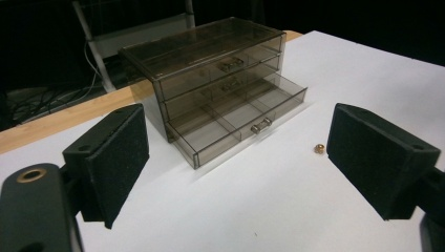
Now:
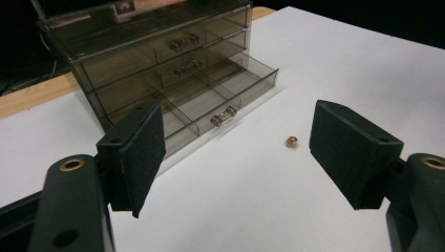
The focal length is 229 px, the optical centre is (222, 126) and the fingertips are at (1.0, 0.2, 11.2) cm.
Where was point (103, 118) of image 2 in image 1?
[166, 123]
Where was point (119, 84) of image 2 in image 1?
[182, 97]
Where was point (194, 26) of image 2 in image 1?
[240, 52]
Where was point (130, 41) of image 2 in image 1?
[194, 64]
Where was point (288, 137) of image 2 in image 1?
[316, 144]
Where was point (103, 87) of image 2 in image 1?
[170, 99]
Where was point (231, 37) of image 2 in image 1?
[267, 60]
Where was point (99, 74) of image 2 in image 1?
[169, 89]
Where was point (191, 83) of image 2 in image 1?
[232, 98]
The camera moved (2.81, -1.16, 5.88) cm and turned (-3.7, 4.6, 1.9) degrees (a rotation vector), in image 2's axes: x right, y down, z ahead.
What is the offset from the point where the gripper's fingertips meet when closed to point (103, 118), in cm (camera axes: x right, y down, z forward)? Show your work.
In image 1: (166, 123)
Lens distortion: small
With the camera's turn undone = (166, 123) rotated by (3.7, -4.6, -1.9) degrees = (146, 110)
Disparity in x = 146 - 103 = 43 px
Pixels from centre = 146 - 222 = -76 px
Depth = (focal length * move right - pixels from centre * move ahead) / disparity = (229 * 2.81 - (-76) * 5.88) / 43 = (643.49 - (-446.88)) / 43 = 1090.37 / 43 = 25.4 cm
Right of the camera: about -13.4 cm
Down from the camera: about -0.9 cm
From the fingertips = (right, down, depth) - fingertips = (-13.4, -0.9, 25.4) - (1.0, 0.2, 11.2) = (-14.4, -1.1, 14.2) cm
If I closed now, would that point be between the fingertips? no
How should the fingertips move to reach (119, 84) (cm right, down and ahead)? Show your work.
In image 1: (182, 97)
Lens distortion: small
With the camera's turn undone = (182, 97) rotated by (3.7, -4.6, -1.9) degrees = (161, 83)
Disparity in x = 161 - 119 = 42 px
Pixels from centre = 161 - 222 = -61 px
Depth = (focal length * move right - pixels from centre * move ahead) / disparity = (229 * 2.81 - (-61) * 5.88) / 42 = (643.49 - (-358.68)) / 42 = 1002.17 / 42 = 23.9 cm
Right of the camera = (x - centre x) * depth / focal length = (119 - 222) * 23.9 / 229 = -10.7 cm
Down from the camera = (y - centre y) * depth / focal length = (84 - 126) * 23.9 / 229 = -4.4 cm
From the fingertips = (right, down, depth) - fingertips = (-10.7, -4.4, 23.9) - (1.0, 0.2, 11.2) = (-11.7, -4.6, 12.7) cm
If I closed now, would that point be between the fingertips? no
